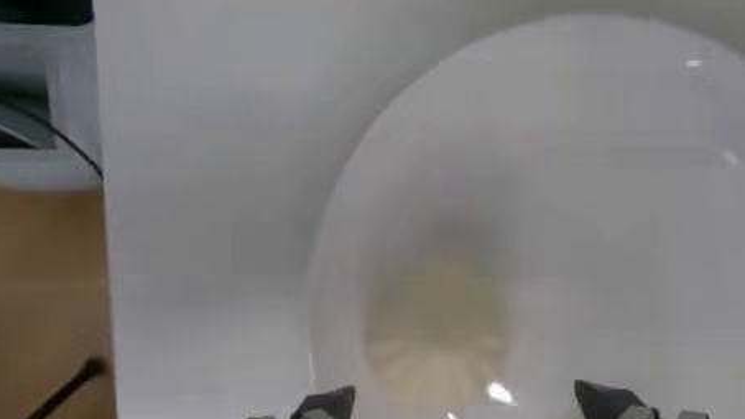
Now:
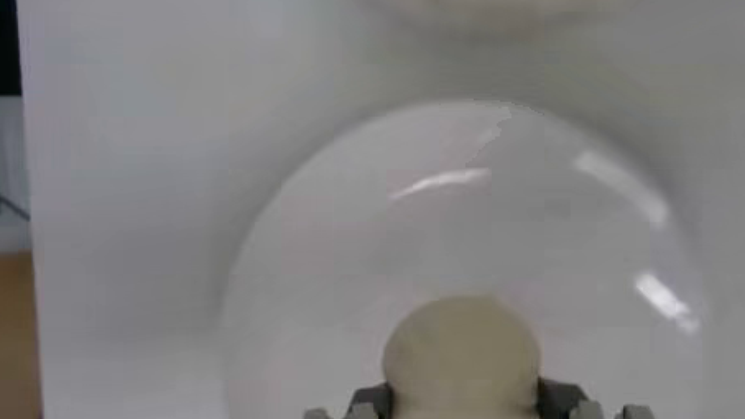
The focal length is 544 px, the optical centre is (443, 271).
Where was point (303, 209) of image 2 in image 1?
[400, 139]
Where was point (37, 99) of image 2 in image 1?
[105, 3]
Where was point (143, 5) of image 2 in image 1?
out of view
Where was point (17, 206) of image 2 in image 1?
[78, 147]
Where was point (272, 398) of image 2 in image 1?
[356, 351]
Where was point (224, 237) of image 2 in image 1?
[308, 169]
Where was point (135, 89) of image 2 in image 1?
out of view
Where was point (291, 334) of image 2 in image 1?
[380, 281]
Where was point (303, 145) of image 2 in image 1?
[400, 66]
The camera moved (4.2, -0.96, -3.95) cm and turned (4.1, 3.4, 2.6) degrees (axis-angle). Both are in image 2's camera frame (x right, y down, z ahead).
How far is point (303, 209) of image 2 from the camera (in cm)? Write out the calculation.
In image 1: (400, 139)
Lens distortion: small
Without the rotation = (400, 139) rotated by (-4.1, -3.4, -2.6) degrees = (363, 182)
Shift in x = 363 - 303 = 60 px
Pixels from centre = 363 - 443 = -80 px
Depth = (focal length * move right - pixels from centre * move ahead) / shift = (544 * 4.2 - (-80) * (-3.95)) / 60 = (2284.8 - 316) / 60 = 1968.8 / 60 = 32.8 cm
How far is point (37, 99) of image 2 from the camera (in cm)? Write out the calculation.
In image 1: (105, 3)
Lens distortion: small
Without the rotation = (105, 3) rotated by (-4.1, -3.4, -2.6) degrees = (59, 57)
Shift in y = 57 - 99 = -42 px
Pixels from centre = 57 - 271 = -214 px
Depth = (focal length * move down - pixels from centre * move ahead) / shift = (544 * (-0.96) - (-214) * (-3.95)) / (-42) = (-522.24 - 845.3) / (-42) = -1367.54 / (-42) = 32.6 cm
